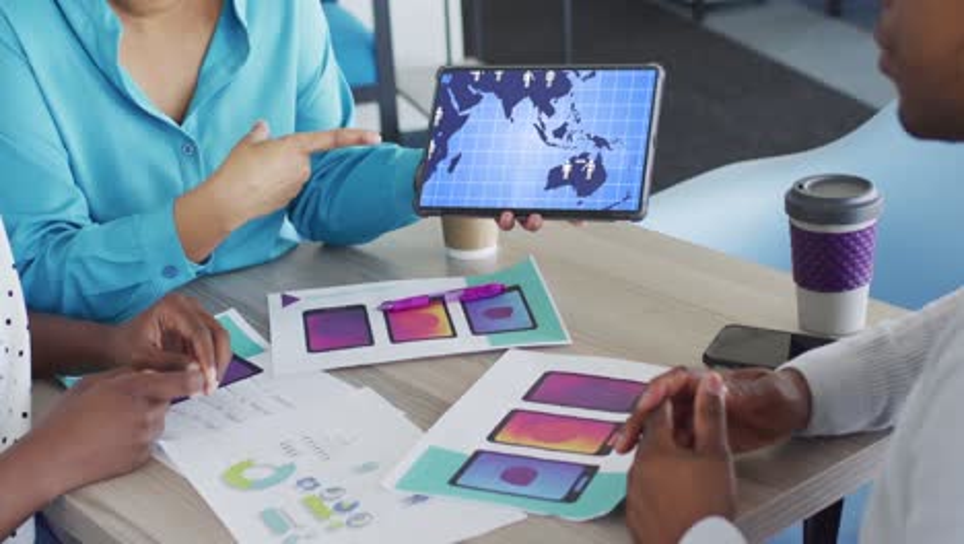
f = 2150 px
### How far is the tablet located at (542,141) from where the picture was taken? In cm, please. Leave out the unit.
214.1

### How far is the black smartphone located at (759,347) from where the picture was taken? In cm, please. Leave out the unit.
201.5

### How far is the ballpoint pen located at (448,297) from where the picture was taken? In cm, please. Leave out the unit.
214.8

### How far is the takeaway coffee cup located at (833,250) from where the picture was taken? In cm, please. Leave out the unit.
202.8

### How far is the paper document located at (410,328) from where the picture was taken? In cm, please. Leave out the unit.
210.1

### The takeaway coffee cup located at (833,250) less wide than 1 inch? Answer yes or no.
No.

